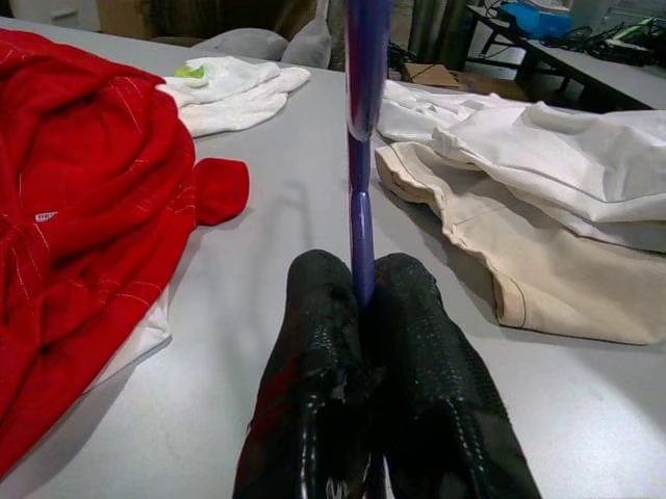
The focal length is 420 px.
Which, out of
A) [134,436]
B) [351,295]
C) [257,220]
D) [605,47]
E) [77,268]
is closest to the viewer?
[351,295]

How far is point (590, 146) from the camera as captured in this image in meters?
0.339

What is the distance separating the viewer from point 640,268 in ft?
0.906

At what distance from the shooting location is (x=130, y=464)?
6.62 inches

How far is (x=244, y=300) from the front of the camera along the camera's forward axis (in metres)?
0.249

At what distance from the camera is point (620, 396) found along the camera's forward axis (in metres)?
0.230

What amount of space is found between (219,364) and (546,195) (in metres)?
0.251

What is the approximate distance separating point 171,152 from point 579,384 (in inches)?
12.04

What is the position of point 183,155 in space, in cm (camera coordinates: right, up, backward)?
(-11.7, 7.1, -33.1)

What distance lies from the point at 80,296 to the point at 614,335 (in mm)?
298

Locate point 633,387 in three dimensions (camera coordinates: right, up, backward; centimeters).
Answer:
(16.6, -7.8, -23.6)

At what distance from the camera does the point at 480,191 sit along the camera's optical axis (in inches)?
13.81

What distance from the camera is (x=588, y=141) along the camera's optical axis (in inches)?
13.52

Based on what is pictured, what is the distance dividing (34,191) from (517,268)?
1.015ft

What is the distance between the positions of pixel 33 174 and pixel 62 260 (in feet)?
0.239

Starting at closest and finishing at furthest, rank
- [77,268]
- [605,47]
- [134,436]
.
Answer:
[134,436], [77,268], [605,47]

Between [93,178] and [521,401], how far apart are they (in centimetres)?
28.1

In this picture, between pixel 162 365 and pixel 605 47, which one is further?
pixel 605 47

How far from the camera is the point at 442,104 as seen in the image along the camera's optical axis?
21.63 inches

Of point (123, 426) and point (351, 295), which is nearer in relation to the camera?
point (351, 295)

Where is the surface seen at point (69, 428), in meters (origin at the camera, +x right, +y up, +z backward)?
(-0.109, -0.075, -0.176)

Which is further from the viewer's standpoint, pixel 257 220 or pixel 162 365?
pixel 257 220

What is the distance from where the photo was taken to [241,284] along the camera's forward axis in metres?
0.261
